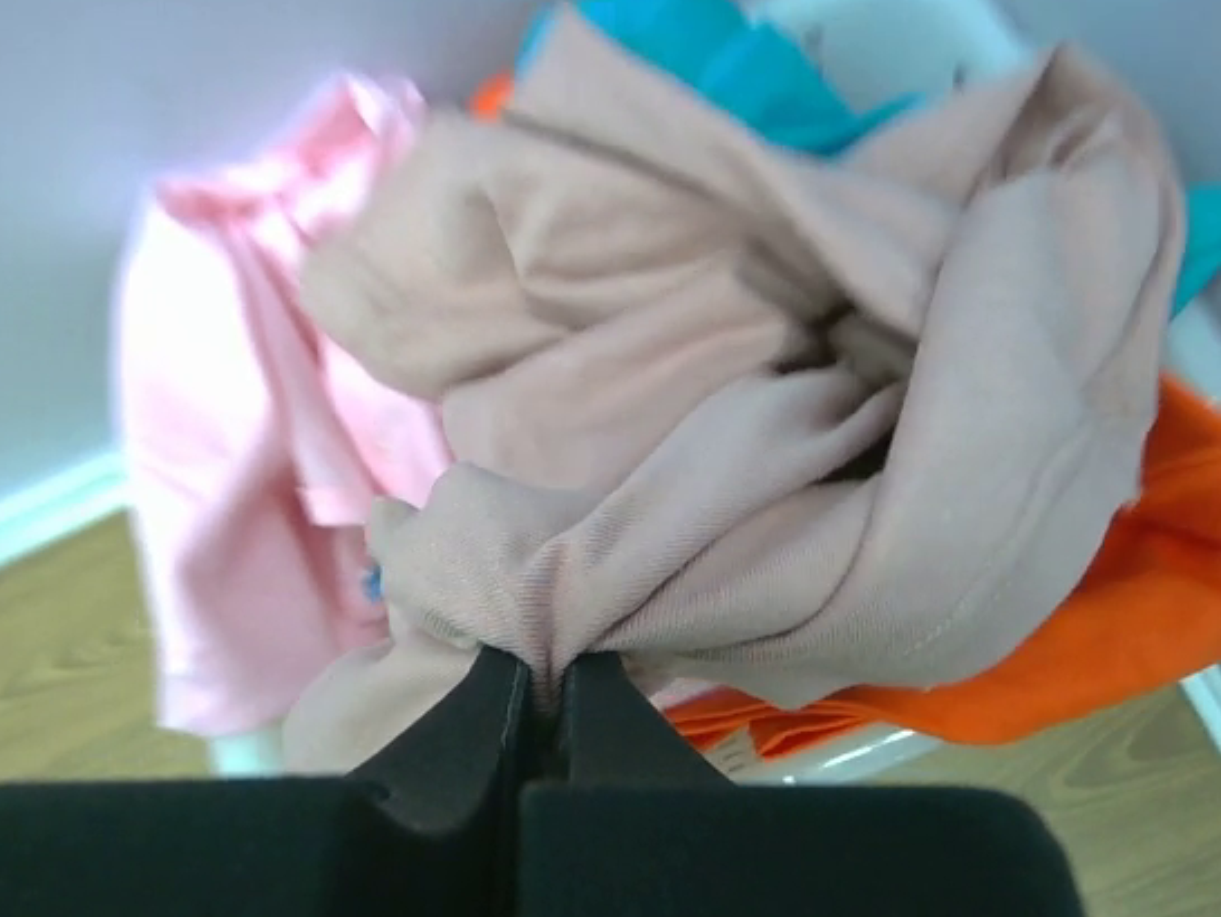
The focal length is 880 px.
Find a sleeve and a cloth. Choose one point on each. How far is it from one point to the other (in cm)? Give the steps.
Sleeve: at (240, 571), depth ≈ 29.9 cm
Cloth: at (264, 441), depth ≈ 29.7 cm
Gap in the image plane ≈ 4.5 cm
Depth gap = 29.9 - 29.7 = 0.2 cm
Straight-line distance = √(gap in the image plane² + depth gap²) = √(4.5² + 0.2²) = 4.5 cm
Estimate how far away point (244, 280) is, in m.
0.300
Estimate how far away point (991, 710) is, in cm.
25.6
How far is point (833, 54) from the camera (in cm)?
32.1
